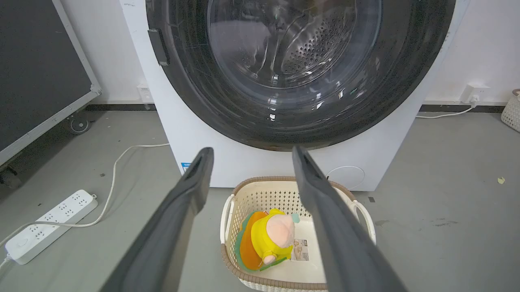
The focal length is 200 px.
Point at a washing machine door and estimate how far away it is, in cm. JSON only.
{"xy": [292, 73], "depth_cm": 43.3}
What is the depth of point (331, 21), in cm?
36.6
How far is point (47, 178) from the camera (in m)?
0.755
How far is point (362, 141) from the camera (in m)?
0.488
